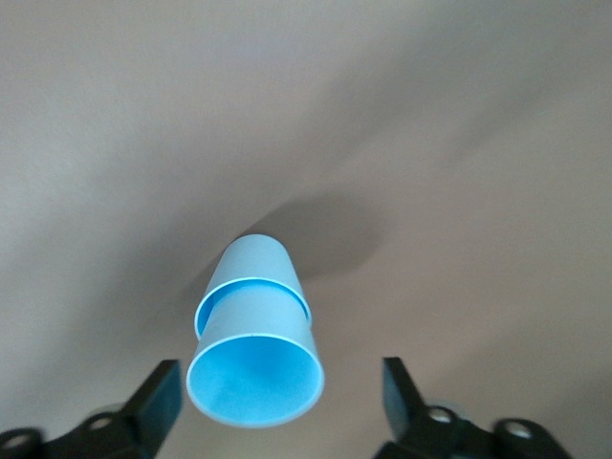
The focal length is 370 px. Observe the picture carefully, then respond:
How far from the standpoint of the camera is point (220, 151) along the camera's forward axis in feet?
0.933

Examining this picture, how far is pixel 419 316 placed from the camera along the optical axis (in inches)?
14.77

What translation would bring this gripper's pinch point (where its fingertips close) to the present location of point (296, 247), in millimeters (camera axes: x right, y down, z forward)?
(1, -45, 163)

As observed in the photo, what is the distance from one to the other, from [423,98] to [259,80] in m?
0.123

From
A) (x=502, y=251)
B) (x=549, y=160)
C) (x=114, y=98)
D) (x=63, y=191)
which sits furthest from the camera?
(x=502, y=251)

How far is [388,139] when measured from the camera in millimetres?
292

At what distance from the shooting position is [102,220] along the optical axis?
0.981 feet

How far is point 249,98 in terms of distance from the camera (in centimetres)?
26.9

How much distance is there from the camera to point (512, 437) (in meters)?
0.095

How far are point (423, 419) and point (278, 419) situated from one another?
4.35 inches

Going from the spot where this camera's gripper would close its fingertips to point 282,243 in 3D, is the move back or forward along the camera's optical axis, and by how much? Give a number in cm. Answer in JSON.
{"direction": "forward", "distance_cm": 16.1}

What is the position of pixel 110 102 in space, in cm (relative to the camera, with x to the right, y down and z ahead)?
(-14.1, -9.1, 26.1)

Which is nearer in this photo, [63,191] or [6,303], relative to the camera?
[63,191]

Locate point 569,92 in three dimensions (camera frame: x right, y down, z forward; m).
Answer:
(0.205, -0.109, 0.287)

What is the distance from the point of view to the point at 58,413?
0.387m

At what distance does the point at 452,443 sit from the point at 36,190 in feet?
1.057

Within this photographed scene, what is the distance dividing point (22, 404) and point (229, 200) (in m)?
0.313

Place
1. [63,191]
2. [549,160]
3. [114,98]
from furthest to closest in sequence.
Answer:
[549,160]
[63,191]
[114,98]

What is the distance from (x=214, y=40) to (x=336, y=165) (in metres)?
0.125

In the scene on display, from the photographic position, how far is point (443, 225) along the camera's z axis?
33.0cm

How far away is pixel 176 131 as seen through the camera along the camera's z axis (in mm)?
275

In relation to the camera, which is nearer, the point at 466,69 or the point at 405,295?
the point at 466,69

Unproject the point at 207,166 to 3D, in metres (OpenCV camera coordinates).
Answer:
(-0.079, -0.050, 0.289)

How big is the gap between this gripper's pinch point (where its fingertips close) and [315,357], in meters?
0.022

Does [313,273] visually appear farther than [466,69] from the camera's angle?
Yes

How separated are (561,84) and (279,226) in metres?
0.249

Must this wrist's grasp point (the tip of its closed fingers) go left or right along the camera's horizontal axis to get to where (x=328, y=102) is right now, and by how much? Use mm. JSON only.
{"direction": "right", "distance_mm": 26}
